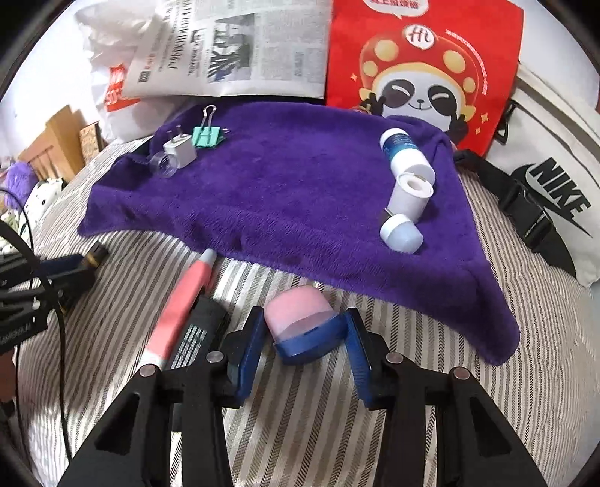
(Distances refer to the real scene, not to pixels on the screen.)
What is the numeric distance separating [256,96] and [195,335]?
0.931ft

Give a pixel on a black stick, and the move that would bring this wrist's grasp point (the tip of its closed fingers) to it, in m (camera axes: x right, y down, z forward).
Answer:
[199, 333], offset (-0.056, 0.005, -0.022)

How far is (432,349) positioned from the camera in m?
0.11

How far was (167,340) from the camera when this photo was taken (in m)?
0.10

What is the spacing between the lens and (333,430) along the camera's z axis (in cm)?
8.9

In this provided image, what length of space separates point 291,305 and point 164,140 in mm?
251

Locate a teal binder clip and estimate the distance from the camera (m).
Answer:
(205, 137), 0.228 m

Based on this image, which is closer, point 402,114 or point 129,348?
point 129,348

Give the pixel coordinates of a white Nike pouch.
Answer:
(544, 176)

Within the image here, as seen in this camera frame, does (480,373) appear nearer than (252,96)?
Yes

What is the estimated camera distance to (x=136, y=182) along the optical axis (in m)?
0.19

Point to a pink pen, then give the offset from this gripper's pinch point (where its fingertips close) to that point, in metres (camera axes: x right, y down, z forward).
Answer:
[184,304], offset (-0.069, -0.009, -0.014)

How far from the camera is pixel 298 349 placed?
0.319 ft

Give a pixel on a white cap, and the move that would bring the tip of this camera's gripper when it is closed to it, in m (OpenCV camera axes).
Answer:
[400,232], offset (0.058, -0.050, 0.005)

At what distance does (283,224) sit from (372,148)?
17.7cm

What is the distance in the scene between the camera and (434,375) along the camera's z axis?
67 mm

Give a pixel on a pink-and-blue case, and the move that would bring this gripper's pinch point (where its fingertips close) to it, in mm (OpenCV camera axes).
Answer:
[306, 326], offset (0, -4, -27)

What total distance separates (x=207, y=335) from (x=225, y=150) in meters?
0.20

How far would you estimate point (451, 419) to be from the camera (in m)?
0.05

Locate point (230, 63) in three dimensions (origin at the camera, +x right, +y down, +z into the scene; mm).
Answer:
(-95, -245, 209)

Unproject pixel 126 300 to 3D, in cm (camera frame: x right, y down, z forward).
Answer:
(-12.7, 3.2, 12.6)

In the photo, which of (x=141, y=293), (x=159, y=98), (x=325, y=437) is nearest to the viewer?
(x=325, y=437)

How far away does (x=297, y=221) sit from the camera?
16.4 centimetres
